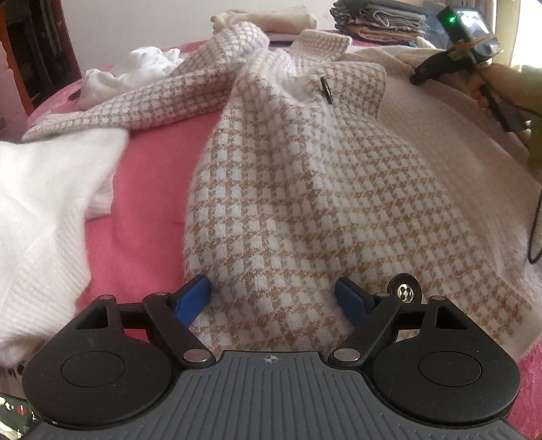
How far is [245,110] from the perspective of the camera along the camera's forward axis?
0.184 metres

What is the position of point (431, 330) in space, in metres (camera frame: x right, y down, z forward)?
(0.052, 0.035, 0.064)

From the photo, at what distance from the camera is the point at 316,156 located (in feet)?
0.513

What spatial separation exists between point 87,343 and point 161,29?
170.9 centimetres

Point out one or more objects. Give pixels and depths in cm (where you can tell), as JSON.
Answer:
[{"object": "metal button", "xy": [405, 292]}, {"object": "white knit garment", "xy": [44, 217]}, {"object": "pink bed", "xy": [149, 203], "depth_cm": 19.4}, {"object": "beige-and-white houndstooth cardigan", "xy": [305, 190], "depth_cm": 14.8}]

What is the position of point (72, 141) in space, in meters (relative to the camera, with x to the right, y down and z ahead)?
(-0.217, -0.088, 0.202)

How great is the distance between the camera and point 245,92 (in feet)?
0.627

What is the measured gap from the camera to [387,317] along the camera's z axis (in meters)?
0.078

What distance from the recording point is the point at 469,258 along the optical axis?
12.8 centimetres

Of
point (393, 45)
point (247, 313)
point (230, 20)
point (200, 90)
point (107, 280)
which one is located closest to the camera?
point (247, 313)

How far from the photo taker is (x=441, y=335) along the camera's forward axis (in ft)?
0.198

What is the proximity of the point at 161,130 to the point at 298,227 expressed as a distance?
0.709 feet

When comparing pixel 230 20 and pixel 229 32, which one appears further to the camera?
pixel 230 20

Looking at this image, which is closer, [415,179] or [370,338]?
[370,338]

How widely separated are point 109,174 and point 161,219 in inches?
3.36

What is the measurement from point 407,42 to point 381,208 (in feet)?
2.373

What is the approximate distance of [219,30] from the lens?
1.536ft

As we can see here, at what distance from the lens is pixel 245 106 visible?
0.610 ft
